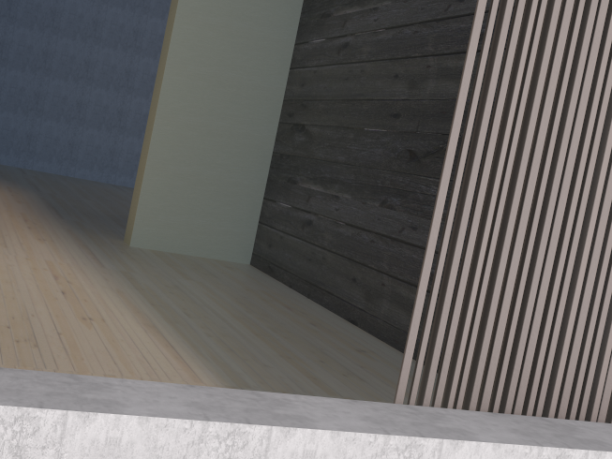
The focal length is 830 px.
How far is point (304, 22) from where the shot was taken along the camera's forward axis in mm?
5152

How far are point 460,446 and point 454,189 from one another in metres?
0.50

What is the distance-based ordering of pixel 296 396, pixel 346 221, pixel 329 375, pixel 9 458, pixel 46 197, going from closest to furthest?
pixel 9 458
pixel 296 396
pixel 329 375
pixel 346 221
pixel 46 197

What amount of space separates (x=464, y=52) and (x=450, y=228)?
194cm

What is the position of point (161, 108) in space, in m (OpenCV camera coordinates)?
(-0.87, -0.74, 4.98)

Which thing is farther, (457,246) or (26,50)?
(26,50)

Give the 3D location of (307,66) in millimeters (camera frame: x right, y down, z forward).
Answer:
(12, -984, 4986)

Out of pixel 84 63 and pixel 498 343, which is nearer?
pixel 498 343

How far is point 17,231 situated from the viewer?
15.3ft

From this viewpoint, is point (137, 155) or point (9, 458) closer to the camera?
point (9, 458)

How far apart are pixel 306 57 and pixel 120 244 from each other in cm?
161

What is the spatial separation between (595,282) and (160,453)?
42.5 inches

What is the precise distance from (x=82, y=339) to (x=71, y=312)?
0.37 meters

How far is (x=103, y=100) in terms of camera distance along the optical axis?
9.95m

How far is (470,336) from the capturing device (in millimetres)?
1770

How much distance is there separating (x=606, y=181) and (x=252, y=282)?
295 cm

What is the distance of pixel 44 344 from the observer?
99.5 inches

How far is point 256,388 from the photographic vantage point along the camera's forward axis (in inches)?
100

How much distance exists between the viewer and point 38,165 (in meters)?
9.77

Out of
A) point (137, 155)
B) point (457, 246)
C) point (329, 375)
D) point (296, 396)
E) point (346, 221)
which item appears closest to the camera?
point (296, 396)

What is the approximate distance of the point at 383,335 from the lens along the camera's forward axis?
3.72 meters

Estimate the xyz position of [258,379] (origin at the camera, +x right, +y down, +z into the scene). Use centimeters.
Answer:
(-15, 47, 265)

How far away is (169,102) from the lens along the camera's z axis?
499 centimetres
